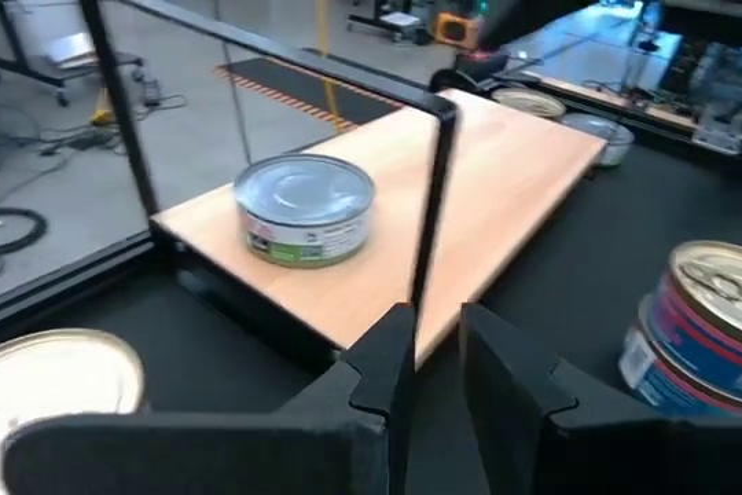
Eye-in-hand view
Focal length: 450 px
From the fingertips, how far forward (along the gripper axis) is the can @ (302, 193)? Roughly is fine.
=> I'd say 7 in.
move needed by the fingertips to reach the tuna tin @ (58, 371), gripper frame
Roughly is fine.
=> Head 6 in left, 2 in down and 3 in forward.
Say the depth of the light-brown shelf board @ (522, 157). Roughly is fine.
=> About 17 in from the camera.
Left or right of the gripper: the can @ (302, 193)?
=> The answer is left.
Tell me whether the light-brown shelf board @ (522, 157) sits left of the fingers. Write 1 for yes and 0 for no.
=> 0
